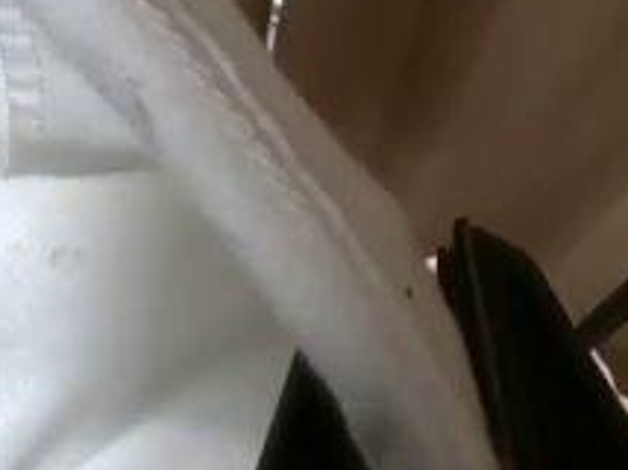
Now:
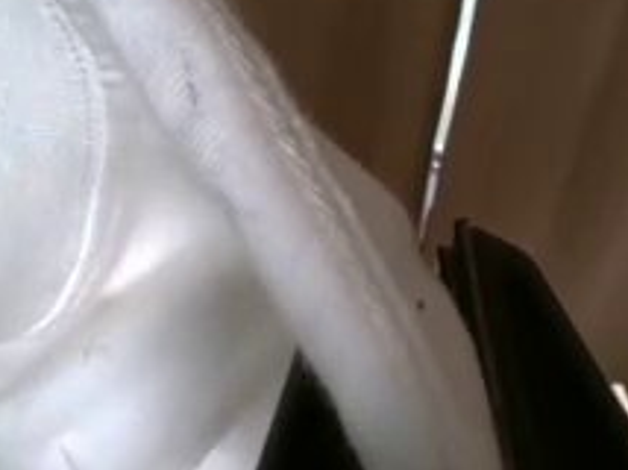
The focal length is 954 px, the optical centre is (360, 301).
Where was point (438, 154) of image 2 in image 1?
[277, 7]
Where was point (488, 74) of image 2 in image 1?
out of view
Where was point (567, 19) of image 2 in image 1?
out of view
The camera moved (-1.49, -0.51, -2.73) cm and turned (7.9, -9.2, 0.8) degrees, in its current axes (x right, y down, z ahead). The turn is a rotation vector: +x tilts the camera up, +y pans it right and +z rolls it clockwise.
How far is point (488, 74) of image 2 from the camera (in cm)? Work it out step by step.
Same point in image 1: out of view, so can't triangulate
Depth by eye ≈ 89.3 cm
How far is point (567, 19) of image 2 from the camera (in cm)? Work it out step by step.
Same point in image 1: out of view, so can't triangulate
Depth by eye ≈ 82.4 cm
